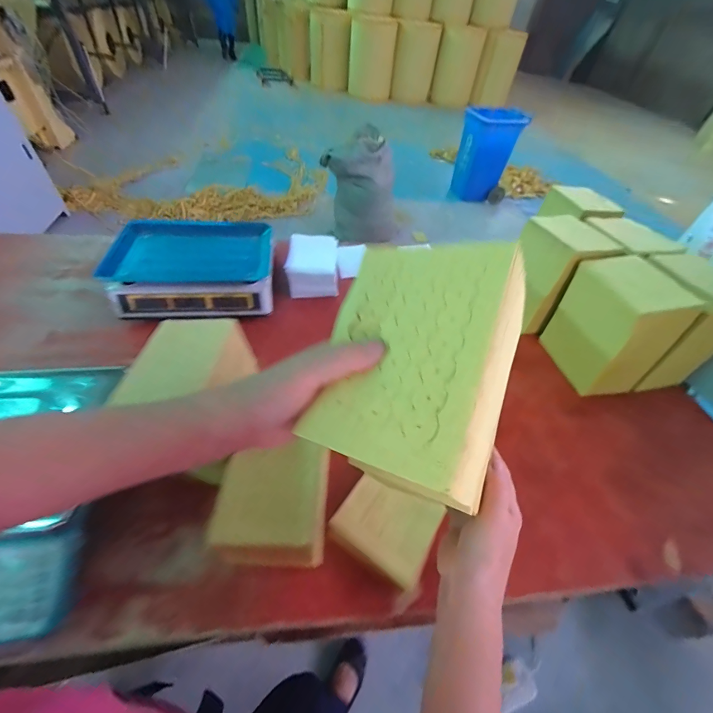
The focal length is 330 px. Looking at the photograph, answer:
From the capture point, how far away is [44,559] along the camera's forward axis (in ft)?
1.168

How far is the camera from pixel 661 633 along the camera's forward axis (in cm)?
106.5

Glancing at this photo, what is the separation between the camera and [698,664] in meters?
1.007

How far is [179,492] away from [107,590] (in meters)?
0.125

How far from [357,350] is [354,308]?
0.138ft

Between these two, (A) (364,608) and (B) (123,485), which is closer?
(B) (123,485)

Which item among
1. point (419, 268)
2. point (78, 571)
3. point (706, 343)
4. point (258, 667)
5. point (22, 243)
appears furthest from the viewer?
point (258, 667)

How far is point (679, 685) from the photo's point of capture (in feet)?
3.288

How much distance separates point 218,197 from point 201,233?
2.072 metres

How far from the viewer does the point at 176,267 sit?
2.170ft

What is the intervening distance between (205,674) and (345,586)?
0.922 m

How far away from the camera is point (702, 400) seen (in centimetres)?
68.6

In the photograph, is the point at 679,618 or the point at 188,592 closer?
the point at 188,592

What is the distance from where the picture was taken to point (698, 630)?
40.42 inches

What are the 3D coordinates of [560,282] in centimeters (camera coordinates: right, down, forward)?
(41.7, -15.1, 66.6)

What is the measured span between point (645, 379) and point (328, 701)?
0.937 meters

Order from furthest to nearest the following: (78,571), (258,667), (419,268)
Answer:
(258,667) → (78,571) → (419,268)

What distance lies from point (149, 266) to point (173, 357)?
304mm

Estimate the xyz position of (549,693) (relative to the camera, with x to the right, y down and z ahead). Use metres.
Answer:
(0.574, 1.004, 0.973)

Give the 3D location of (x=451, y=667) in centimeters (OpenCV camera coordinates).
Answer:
(8.0, 26.1, 27.4)

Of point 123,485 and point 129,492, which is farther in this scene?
point 129,492

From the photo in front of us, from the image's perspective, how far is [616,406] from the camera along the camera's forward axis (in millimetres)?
637

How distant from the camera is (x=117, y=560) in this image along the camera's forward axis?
41.5cm
